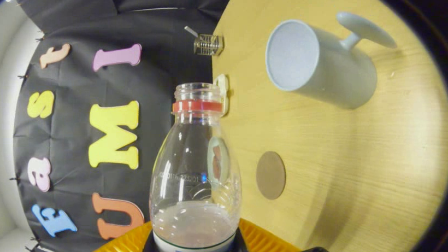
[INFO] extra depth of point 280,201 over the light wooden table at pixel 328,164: 0.085 meters
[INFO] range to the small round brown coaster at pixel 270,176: 0.346 meters
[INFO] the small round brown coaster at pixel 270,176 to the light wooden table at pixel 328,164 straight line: 0.153 meters
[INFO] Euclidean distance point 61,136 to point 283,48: 1.089 meters
